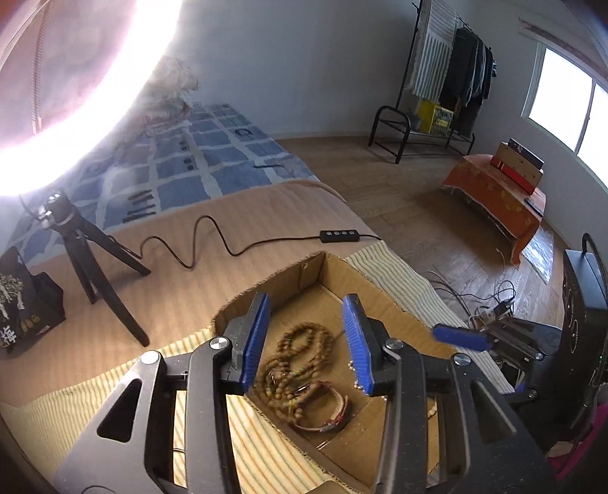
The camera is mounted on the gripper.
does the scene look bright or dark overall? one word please bright
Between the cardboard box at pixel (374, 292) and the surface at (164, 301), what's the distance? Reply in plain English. The estimated distance from the surface at (164, 301) to the cardboard box at pixel (374, 292) is 278 mm.
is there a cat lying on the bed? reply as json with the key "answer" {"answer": "no"}
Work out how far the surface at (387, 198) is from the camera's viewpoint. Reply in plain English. The range from the camera to the surface at (387, 198) is 1196 mm.
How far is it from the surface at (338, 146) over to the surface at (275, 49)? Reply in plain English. The vector from the surface at (338, 146) to the surface at (275, 49) has a length of 860 mm.
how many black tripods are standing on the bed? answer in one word one
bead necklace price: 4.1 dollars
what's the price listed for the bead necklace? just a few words 4.1 dollars
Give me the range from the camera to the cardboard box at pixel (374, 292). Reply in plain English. The distance between the lens and the cardboard box at pixel (374, 292) is 261 mm.
